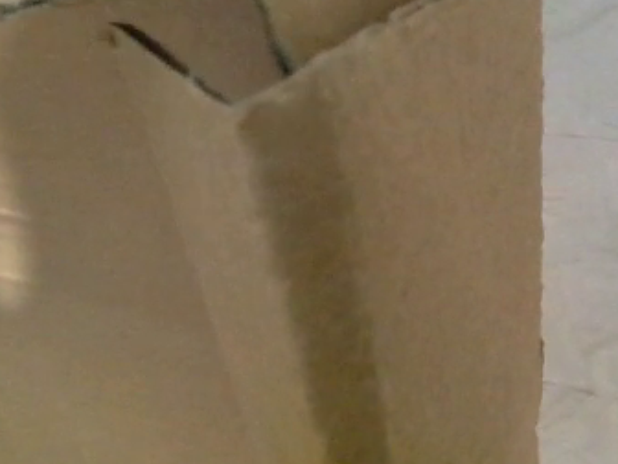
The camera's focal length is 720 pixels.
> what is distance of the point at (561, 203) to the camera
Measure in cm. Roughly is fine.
Its depth is about 32 centimetres.
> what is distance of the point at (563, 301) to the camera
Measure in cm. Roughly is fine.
Its depth is about 31 centimetres.
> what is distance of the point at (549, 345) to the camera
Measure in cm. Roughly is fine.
Its depth is about 31 centimetres.
